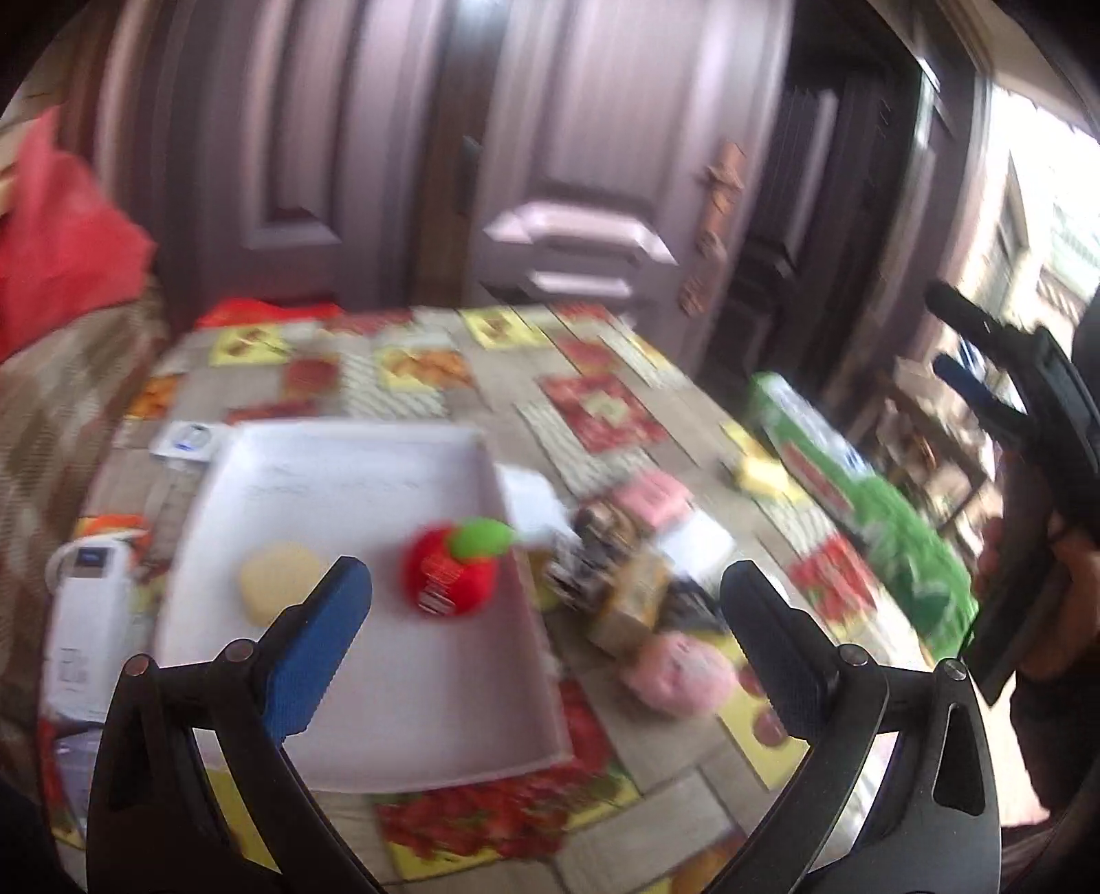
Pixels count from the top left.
Prompt: How wide is the red plush apple, for grasping purposes? Measure in inches. Number only.
Response: 2.5

Prompt: What is the depth value of the white tray? Measure in inches. Number only.
Response: 8.9

Prompt: Find the depth of the blurry pink plush. Measure in inches. Number only.
Response: 9.5

